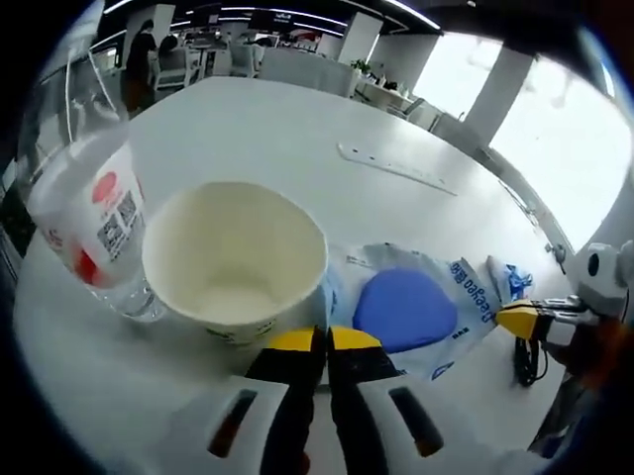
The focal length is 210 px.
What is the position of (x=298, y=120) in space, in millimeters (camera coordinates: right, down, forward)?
(-53, -246, 393)

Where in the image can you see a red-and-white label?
(84, 212)

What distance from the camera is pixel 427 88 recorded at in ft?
9.832

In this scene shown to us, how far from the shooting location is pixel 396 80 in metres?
3.839

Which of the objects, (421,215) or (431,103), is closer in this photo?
(421,215)

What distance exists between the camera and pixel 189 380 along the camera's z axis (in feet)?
0.284

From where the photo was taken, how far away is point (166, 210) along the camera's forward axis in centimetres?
7.3

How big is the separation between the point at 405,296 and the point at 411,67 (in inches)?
212.55

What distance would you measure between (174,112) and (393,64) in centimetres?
592.3

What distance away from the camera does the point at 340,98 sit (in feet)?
2.331

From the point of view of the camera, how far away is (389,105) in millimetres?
2825

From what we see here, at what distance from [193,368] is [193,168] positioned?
8.42 inches

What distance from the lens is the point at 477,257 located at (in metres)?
0.272

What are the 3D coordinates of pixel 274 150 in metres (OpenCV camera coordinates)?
(-0.070, -0.123, 0.279)

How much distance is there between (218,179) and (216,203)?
140mm

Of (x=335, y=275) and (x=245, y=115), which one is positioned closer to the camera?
(x=335, y=275)

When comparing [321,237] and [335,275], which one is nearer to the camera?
[321,237]

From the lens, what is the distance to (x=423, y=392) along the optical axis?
49 mm
